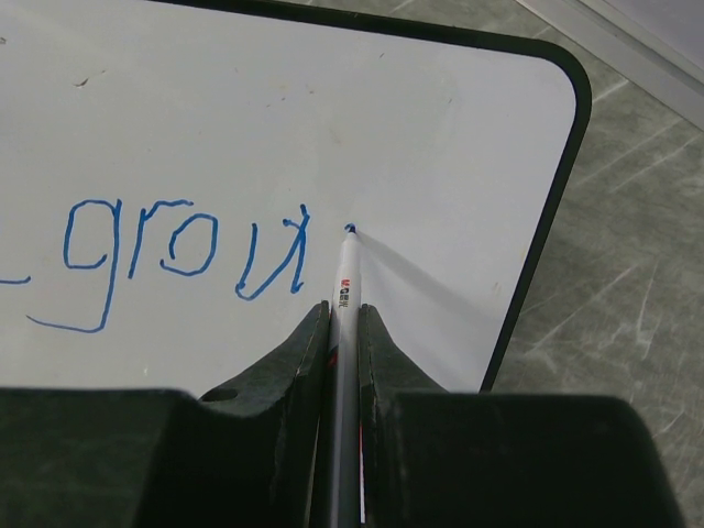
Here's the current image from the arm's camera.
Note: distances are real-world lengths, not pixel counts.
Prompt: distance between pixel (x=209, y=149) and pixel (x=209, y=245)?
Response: It comes to 4.6 cm.

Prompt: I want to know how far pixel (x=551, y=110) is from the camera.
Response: Its depth is about 16.1 cm.

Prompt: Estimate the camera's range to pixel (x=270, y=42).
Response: Approximately 16.2 cm.

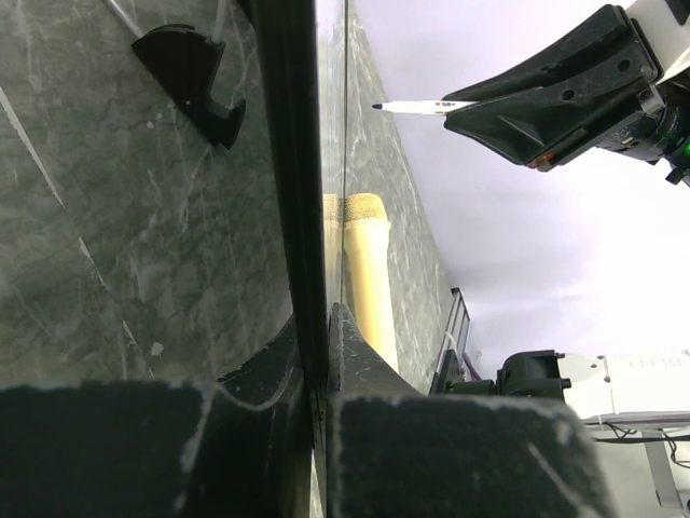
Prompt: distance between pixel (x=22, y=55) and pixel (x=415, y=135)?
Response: It comes to 62.6 cm.

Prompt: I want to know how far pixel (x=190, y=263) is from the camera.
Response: Its depth is about 23.3 cm.

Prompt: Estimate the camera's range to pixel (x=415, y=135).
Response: Approximately 73.0 cm.

